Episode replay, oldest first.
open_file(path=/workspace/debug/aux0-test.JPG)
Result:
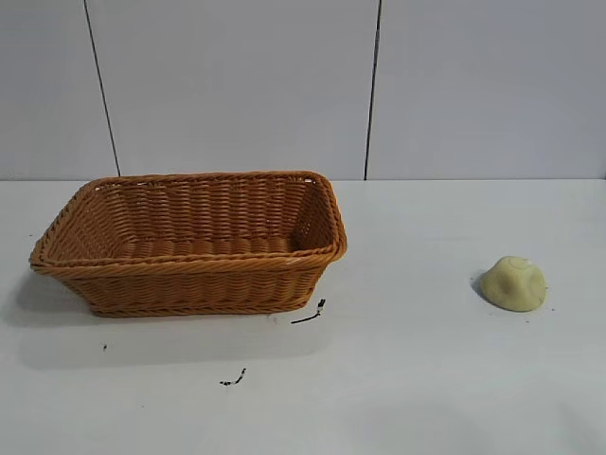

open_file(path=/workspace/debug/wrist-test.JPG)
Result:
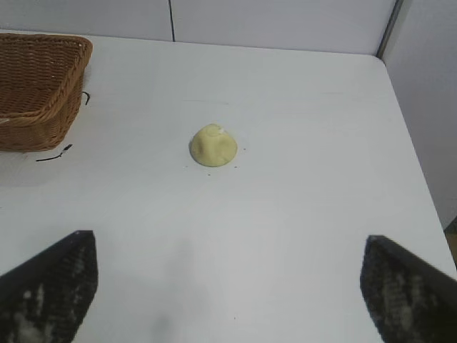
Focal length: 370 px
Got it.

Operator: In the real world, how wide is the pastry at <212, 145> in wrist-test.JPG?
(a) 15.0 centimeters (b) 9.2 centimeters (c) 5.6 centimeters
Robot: c
